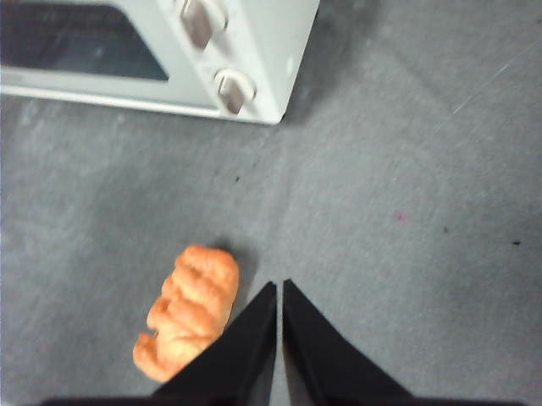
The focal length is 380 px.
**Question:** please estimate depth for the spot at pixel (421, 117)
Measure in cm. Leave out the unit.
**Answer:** 36.5

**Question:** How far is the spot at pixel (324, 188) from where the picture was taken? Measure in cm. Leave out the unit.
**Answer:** 35.5

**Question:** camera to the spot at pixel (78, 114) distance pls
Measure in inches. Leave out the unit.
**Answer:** 18.0

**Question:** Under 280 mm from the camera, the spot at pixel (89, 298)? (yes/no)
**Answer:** no

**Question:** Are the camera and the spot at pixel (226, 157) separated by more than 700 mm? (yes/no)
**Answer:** no

